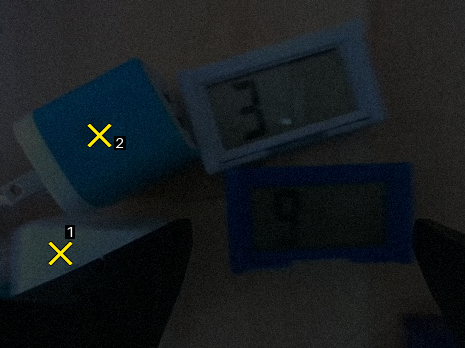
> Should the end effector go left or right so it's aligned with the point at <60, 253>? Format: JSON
{"value": "left"}
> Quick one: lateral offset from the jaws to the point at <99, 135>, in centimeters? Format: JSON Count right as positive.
{"right_cm": -5.7}
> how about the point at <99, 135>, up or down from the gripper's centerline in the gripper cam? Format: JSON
{"value": "up"}
